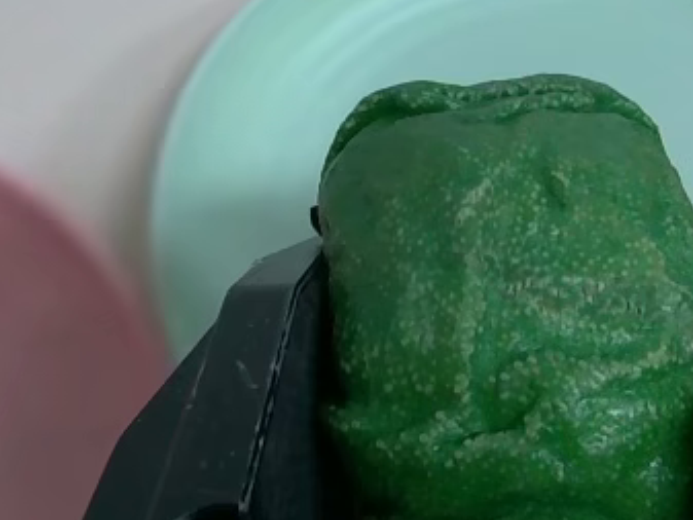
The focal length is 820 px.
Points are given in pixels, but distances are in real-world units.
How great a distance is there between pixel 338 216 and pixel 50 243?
0.089 meters

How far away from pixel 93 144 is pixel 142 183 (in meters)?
0.018

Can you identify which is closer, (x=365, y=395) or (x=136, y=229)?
(x=365, y=395)

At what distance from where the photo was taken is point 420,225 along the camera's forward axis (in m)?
0.077

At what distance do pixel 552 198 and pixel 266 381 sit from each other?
0.103 ft

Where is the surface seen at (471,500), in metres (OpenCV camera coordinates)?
(0.011, 0.020, 0.070)

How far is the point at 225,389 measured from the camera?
70mm

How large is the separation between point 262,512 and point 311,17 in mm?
148

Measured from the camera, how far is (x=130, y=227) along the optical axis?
172 millimetres

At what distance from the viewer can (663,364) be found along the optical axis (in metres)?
0.072

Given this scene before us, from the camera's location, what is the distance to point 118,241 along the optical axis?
0.170 meters

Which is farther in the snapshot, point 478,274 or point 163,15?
point 163,15

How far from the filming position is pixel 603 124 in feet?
0.282

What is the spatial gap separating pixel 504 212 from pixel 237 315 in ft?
0.087

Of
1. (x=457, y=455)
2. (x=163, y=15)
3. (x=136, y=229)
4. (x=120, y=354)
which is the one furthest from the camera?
(x=163, y=15)

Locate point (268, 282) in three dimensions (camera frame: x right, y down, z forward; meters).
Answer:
(-0.008, 0.002, 0.082)

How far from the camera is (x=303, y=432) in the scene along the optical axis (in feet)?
0.245

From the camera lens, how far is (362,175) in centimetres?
8.5

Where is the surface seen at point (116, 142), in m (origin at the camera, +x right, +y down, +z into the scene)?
(-0.052, -0.027, 0.188)

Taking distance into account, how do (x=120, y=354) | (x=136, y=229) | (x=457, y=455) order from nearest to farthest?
(x=457, y=455), (x=120, y=354), (x=136, y=229)

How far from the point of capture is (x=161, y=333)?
0.140 metres
